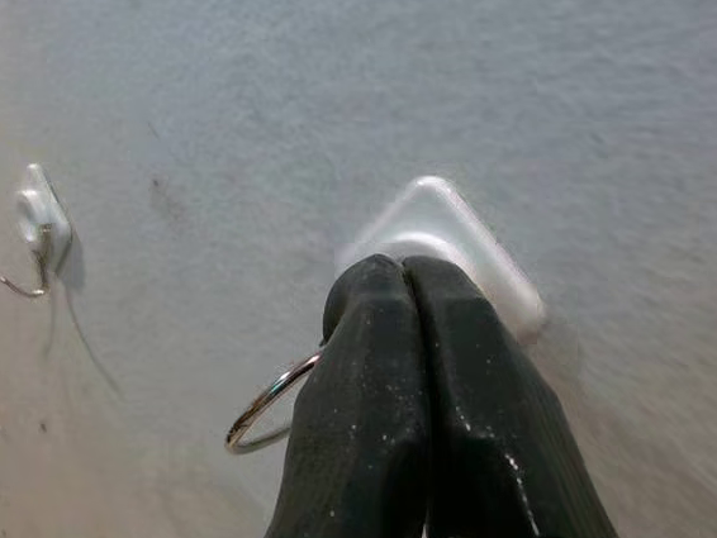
Seen from the camera, which is farther off, the point at [55, 436] or the point at [625, 157]? Answer: The point at [55, 436]
Using depth, how far is the point at [55, 436] from the point at [532, 320]? Answer: Around 339 mm
How far does the camera sit from the point at [217, 322]? Answer: Around 190 mm
Which is the far one, the point at [266, 89] or the point at [569, 220]? Answer: The point at [266, 89]
From the viewpoint of this shot, is the point at [542, 322] under 250 mm away? Answer: Yes
